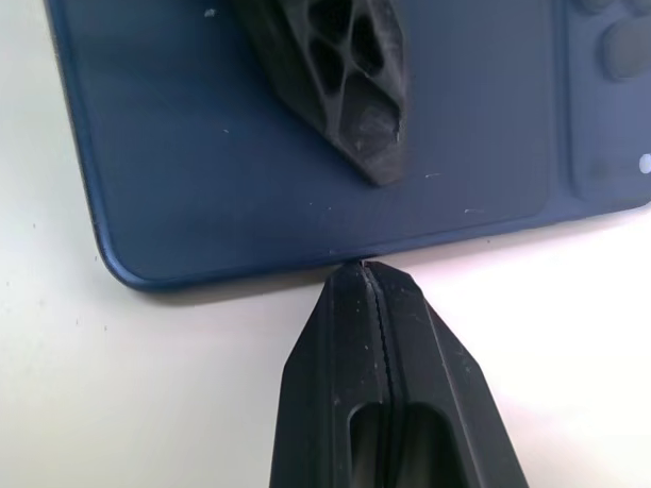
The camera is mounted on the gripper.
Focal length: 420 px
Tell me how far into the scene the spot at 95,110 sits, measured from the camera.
Estimated at 0.078 m.

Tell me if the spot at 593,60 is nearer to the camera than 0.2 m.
Yes.

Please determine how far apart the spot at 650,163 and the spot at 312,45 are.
Approximately 0.116 m.

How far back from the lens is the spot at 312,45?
The spot at 312,45 sits about 0.074 m away.

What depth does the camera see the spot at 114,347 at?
0.088 m, roughly.

